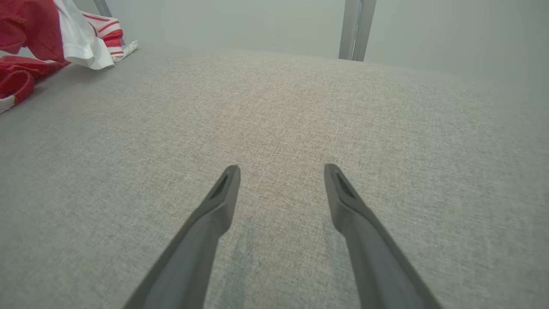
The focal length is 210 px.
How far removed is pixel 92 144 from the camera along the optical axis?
0.647 ft

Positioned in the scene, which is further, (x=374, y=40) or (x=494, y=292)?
(x=374, y=40)

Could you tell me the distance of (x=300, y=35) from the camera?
1.856ft

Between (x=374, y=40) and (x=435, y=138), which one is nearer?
(x=435, y=138)

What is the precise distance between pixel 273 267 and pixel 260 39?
2.109 ft

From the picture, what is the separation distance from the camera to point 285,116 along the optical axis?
0.199 metres

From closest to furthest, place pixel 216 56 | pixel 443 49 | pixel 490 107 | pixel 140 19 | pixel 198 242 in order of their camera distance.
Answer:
pixel 198 242 < pixel 490 107 < pixel 216 56 < pixel 443 49 < pixel 140 19

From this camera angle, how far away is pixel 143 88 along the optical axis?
26.9 centimetres

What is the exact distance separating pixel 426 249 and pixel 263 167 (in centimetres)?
11.0

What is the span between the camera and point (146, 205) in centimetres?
14.5

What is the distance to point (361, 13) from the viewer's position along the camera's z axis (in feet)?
1.585

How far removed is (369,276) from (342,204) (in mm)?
28

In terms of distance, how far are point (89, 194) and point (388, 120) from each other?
0.251 m

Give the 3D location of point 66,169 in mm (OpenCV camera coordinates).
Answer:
(-181, 14, 177)

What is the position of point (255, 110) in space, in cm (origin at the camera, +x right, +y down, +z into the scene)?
(-1.8, -4.2, 20.9)

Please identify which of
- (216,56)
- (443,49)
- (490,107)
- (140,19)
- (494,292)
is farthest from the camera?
(140,19)

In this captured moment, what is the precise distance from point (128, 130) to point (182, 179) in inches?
3.89

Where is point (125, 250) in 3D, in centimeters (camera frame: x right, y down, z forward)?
(-9.2, 6.0, 12.7)

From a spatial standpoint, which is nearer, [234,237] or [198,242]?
[198,242]

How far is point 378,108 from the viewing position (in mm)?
197

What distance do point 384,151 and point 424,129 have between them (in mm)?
47

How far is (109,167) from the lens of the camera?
6.84 inches

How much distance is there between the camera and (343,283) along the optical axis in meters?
0.104
